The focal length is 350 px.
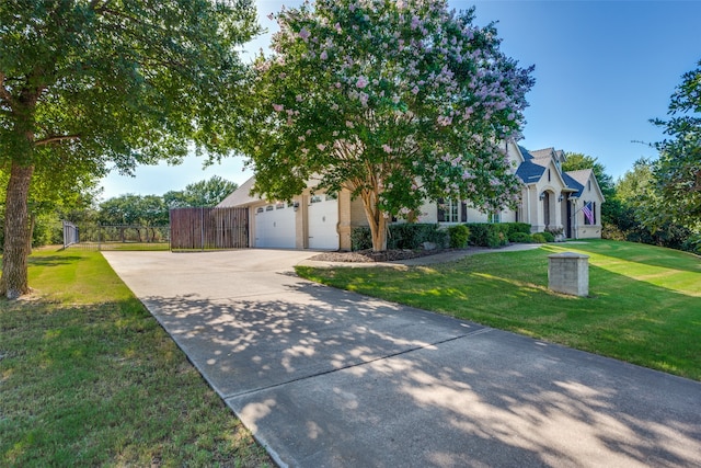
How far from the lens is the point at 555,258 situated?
754 centimetres

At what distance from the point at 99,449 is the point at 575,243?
70.1 ft

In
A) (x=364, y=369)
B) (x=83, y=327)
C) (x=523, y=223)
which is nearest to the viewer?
(x=364, y=369)

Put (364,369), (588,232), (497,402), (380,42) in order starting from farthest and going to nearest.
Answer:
(588,232) → (380,42) → (364,369) → (497,402)

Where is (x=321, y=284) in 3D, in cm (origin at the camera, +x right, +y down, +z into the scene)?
(-73, 126, 870)

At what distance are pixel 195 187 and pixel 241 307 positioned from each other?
5286cm

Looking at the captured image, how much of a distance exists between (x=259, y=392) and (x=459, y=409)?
5.51 ft

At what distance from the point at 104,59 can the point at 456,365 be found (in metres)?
7.40

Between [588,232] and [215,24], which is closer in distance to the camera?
[215,24]

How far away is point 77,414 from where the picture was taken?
8.49 ft

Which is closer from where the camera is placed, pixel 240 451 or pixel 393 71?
pixel 240 451

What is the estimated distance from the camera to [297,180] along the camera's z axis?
1141 cm

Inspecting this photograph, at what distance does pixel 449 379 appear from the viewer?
332 centimetres

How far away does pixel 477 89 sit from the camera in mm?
9070

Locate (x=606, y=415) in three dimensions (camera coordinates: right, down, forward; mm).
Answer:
(1980, 1408, 2686)

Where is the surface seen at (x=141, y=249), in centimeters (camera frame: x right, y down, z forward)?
(-1419, 104, 2359)

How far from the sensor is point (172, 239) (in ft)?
76.9

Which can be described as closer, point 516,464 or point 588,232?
point 516,464

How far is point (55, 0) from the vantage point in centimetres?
522

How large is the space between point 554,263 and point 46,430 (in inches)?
331

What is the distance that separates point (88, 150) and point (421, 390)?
9.66 metres

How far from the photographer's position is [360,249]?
14.9 metres

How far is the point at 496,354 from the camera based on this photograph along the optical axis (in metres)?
4.03
